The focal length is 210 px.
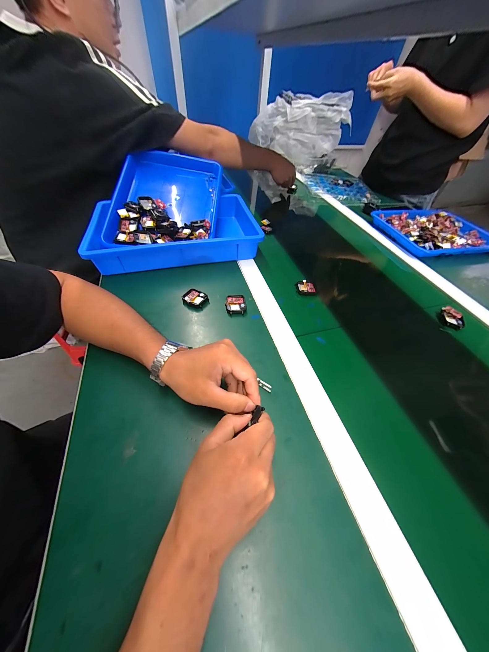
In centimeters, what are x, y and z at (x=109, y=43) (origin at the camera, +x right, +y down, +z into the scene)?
(-33.9, -71.2, 51.9)

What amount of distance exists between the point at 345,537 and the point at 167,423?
0.228 meters

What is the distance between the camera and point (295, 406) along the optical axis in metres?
0.291

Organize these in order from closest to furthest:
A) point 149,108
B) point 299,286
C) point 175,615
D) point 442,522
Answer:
point 175,615 → point 442,522 → point 299,286 → point 149,108

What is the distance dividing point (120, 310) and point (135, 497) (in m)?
0.228

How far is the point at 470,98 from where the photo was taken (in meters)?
0.582

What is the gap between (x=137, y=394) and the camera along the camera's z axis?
28.6 centimetres

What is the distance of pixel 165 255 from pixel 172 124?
0.383 metres

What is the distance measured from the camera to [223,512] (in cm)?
16.5

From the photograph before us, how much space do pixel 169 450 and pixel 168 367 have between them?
0.333ft

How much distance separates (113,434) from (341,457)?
0.282 m

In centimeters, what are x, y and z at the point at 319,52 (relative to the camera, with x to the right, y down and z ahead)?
(28.1, -103.2, 77.8)

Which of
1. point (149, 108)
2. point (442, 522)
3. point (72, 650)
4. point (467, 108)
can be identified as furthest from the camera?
point (467, 108)

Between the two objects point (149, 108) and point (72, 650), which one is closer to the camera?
point (72, 650)

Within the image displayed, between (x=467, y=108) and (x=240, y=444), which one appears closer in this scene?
(x=240, y=444)

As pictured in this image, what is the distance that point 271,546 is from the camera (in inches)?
7.99

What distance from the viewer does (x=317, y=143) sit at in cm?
98.4

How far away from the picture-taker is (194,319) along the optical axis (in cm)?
37.8

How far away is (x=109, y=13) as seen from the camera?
1.608 ft

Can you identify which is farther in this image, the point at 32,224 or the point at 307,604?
the point at 32,224

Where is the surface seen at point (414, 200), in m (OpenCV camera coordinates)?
(0.634, -0.471, 0.771)

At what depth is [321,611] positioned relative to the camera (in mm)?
180

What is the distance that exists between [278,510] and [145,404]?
202 mm
